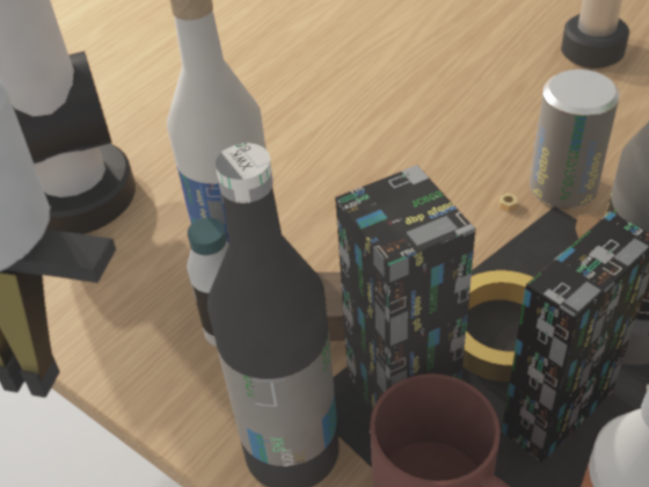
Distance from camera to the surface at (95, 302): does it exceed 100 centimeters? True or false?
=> False
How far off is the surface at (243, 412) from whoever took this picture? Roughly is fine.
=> Somewhere near 59 centimeters.
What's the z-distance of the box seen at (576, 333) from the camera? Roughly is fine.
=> Close to 55 centimeters.
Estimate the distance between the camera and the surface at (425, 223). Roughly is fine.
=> I'd say 55 centimeters.
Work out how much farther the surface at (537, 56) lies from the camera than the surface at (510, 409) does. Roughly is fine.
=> Around 38 centimeters deeper.
